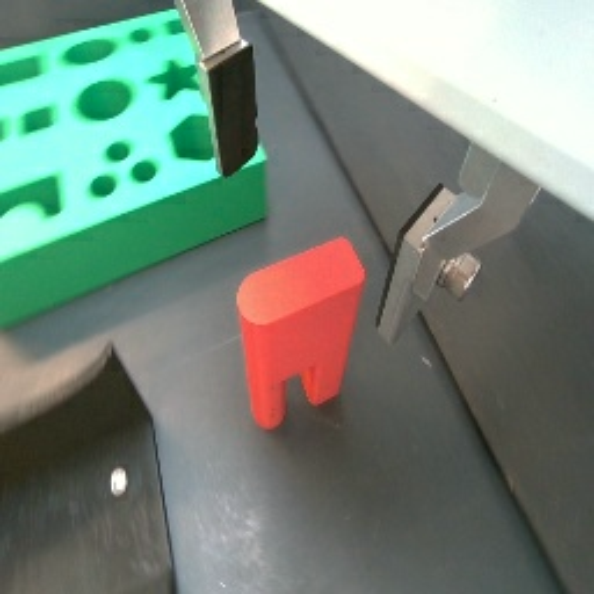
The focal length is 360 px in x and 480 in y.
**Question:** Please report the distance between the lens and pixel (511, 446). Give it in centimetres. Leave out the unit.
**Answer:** 22.7

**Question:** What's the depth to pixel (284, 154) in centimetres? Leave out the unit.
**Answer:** 37.7

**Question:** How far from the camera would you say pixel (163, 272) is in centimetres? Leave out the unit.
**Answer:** 30.5

